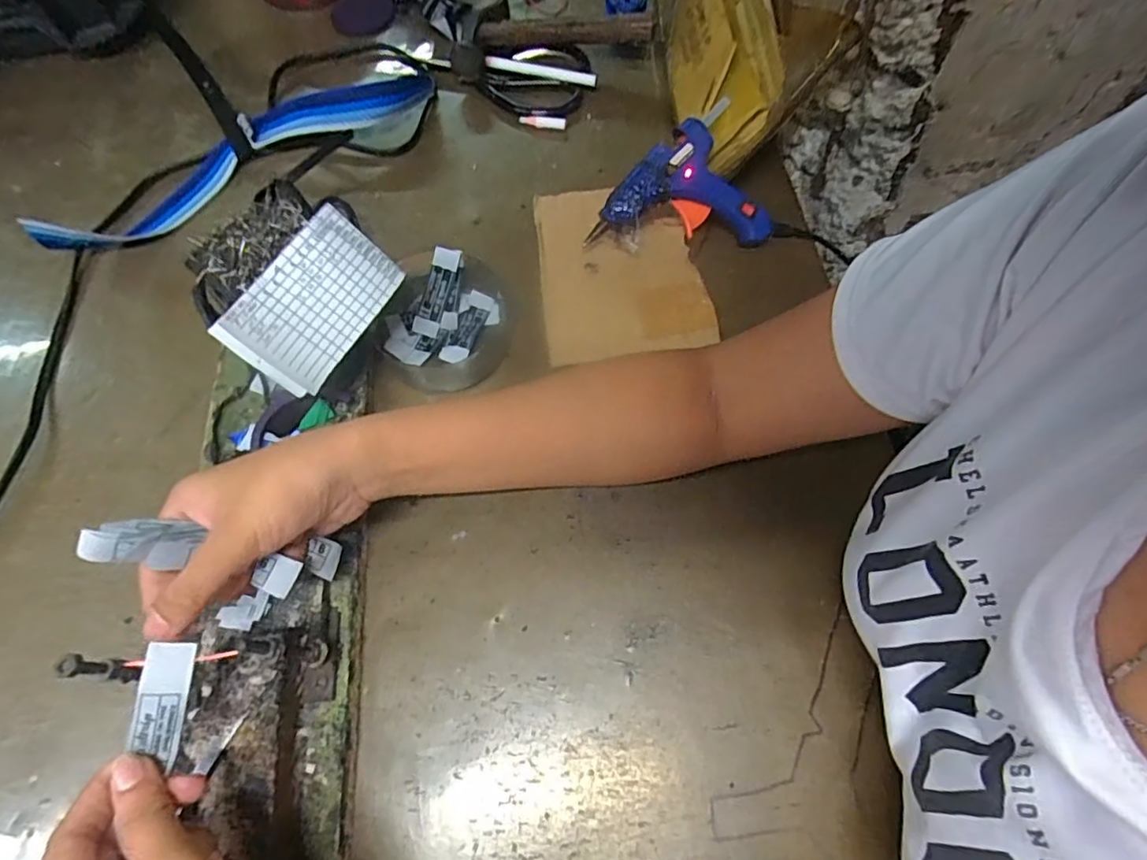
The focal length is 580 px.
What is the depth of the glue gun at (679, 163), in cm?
44.4
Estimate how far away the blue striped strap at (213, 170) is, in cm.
49.9
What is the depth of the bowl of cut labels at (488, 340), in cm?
42.1
